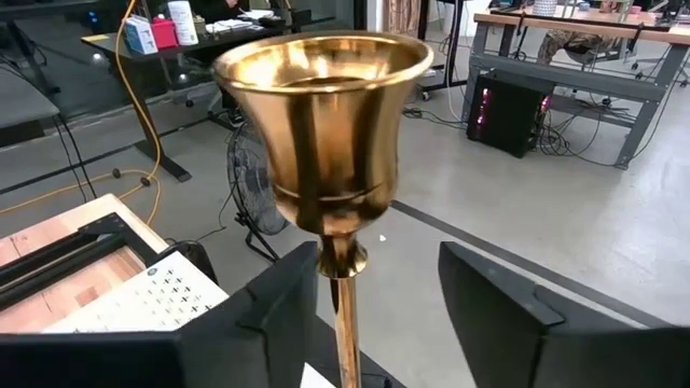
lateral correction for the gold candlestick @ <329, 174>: Left.
